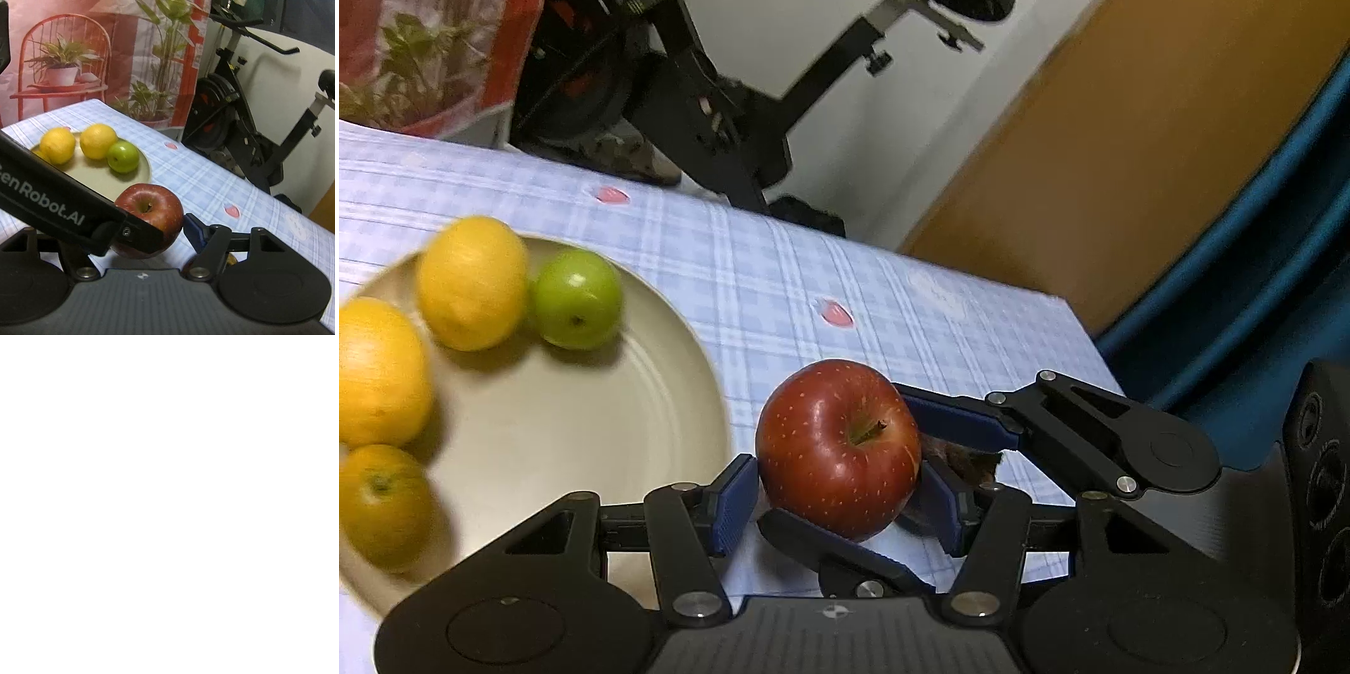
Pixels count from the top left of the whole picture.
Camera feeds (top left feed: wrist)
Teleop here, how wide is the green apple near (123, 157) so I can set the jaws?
0.05 m
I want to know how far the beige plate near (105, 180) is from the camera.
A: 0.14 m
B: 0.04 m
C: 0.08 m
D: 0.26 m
D
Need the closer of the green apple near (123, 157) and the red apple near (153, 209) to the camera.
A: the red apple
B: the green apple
A
